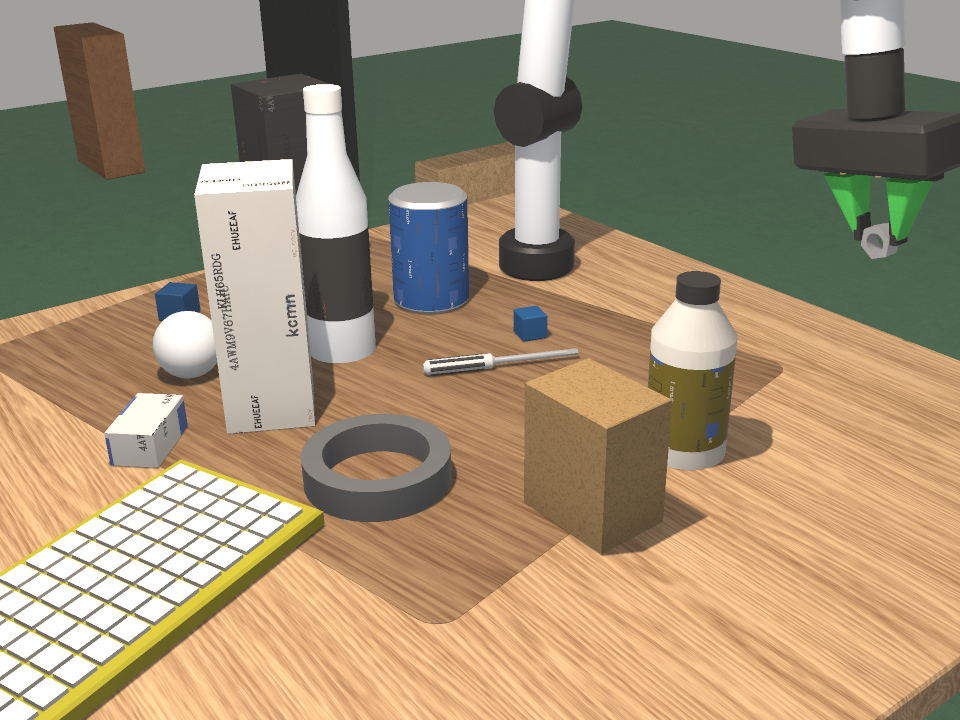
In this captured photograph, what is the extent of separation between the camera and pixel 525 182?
1.067 metres

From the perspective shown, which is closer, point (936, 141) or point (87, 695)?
point (87, 695)

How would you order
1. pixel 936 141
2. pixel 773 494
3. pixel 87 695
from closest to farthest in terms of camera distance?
pixel 87 695 → pixel 773 494 → pixel 936 141

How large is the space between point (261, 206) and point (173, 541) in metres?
0.238

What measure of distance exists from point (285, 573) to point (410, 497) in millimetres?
98

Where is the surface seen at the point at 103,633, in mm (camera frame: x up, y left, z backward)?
(-154, 212, -603)

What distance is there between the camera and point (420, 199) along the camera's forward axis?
0.986m

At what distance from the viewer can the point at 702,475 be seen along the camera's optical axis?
0.766 m

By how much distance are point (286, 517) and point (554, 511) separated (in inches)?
6.92

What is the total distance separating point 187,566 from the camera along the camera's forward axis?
65.2 cm

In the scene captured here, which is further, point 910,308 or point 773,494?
point 910,308

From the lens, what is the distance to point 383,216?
11.351 feet

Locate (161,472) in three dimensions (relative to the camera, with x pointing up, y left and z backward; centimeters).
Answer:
(-7.9, 22.4, -75.3)

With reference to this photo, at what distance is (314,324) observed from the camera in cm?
92.4

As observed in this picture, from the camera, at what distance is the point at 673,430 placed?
76.2 centimetres

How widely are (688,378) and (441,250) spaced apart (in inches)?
13.05

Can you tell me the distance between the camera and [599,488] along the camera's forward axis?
66.5cm
